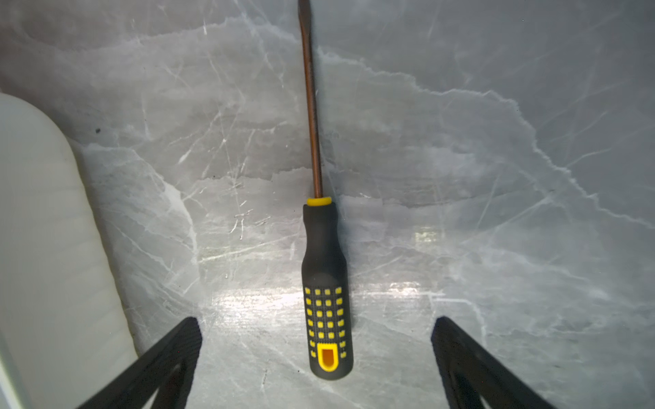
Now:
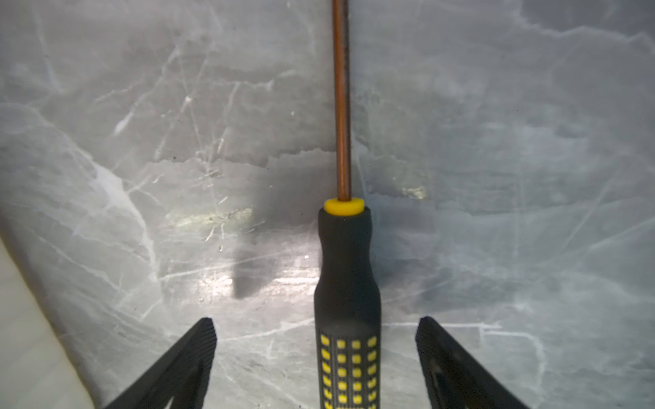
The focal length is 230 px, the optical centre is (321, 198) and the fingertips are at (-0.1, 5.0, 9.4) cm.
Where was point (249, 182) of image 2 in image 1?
[260, 190]
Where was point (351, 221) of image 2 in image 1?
[323, 210]
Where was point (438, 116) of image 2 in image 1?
[376, 144]
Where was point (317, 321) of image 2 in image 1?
[304, 280]
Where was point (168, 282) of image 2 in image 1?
[204, 264]
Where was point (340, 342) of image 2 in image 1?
[317, 291]
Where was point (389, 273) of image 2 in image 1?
[357, 252]
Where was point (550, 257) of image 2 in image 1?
[469, 237]
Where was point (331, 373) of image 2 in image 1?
[312, 315]
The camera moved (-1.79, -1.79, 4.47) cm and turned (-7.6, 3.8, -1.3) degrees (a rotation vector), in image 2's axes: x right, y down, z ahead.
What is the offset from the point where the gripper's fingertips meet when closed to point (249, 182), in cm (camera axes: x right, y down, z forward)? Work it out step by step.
In image 1: (260, 190)
Lens distortion: small
With the camera's turn undone = (260, 190) rotated by (7.6, -3.8, 1.3) degrees = (243, 157)
Parallax in y = 157 - 182 = -25 px
Pixels from centre = 157 - 198 = -41 px
Depth = (focal length * move down - pixels from centre * move ahead) / parallax = (230 * (-1.79) - (-41) * 4.47) / (-25) = (-411.7 - (-183.27)) / (-25) = -228.43 / (-25) = 9.1 cm
Right of the camera = (x - centre x) * depth / focal length = (249 - 321) * 9.1 / 230 = -2.8 cm
Down from the camera = (y - centre y) * depth / focal length = (182 - 198) * 9.1 / 230 = -0.6 cm
Offset = (right, down, depth) - fingertips = (-2.8, -0.6, 9.1) - (-0.1, 5.0, 9.4) = (-2.7, -5.6, -0.3) cm
Between the fingers? no
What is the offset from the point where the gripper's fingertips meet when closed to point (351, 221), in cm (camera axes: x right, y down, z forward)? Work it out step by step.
In image 1: (323, 210)
Lens distortion: small
With the camera's turn undone = (323, 210) rotated by (7.6, -3.8, 1.3) degrees = (308, 179)
Parallax in x = 308 - 351 = -43 px
Pixels from centre = 308 - 321 = -13 px
Depth = (focal length * move right - pixels from centre * move ahead) / parallax = (230 * (-1.79) - (-13) * 4.47) / (-43) = (-411.7 - (-58.11)) / (-43) = -353.59 / (-43) = 8.2 cm
Right of the camera = (x - centre x) * depth / focal length = (351 - 321) * 8.2 / 230 = 1.1 cm
Down from the camera = (y - centre y) * depth / focal length = (221 - 198) * 8.2 / 230 = 0.8 cm
Offset = (right, down, depth) - fingertips = (1.1, 0.8, 8.2) - (-0.1, 5.0, 9.4) = (1.2, -4.2, -1.2) cm
Between the fingers? no
